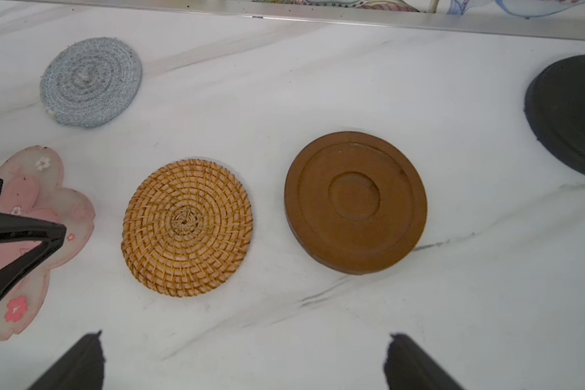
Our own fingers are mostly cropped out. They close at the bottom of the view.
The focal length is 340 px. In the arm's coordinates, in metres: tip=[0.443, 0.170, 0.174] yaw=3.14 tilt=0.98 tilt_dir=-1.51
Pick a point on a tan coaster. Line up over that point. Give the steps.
Tan coaster: pixel (188, 227)
Where the gripper would land: (265, 367)
Error right in the picture ≈ -0.061 m
Error up in the picture ≈ 0.093 m
Picture right, in the arm's axes = (cos(yaw), sin(yaw)) = (cos(3.14), sin(3.14)) = (-1.000, 0.002)
Picture up, in the arm's axes = (-sin(yaw), cos(yaw)) = (-0.002, -1.000)
Move = error right · picture right + error up · picture up = -0.061 · (-1.000, 0.002) + 0.093 · (-0.002, -1.000) = (0.061, -0.093) m
Goal = tip + move = (0.443, 0.170) + (0.061, -0.093) = (0.504, 0.077) m
Distance to move = √(0.061² + (-0.093)²) = 0.111 m
Lined up before moving (within 0.02 m)? 0.111 ≥ 0.02, so no
